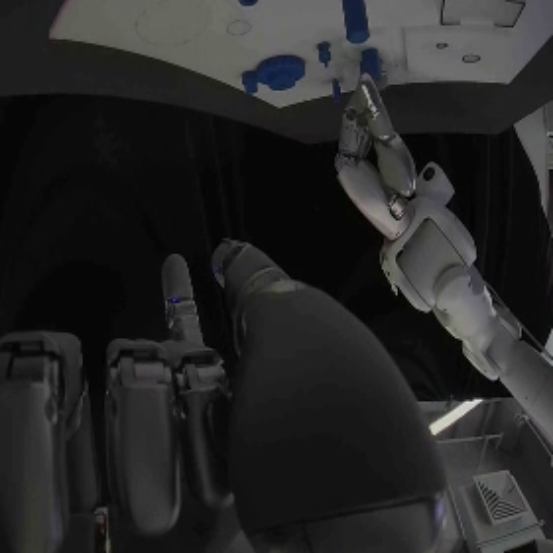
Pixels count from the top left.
[request] Distance of point (408, 345) from camera < 67 cm?
[reply] no
[request] Say the depth of point (248, 103). In centimeters, please.
[reply] 43 cm
[request] Which is farther away in this picture, point (365, 36) or point (323, 109)?
[reply] point (323, 109)
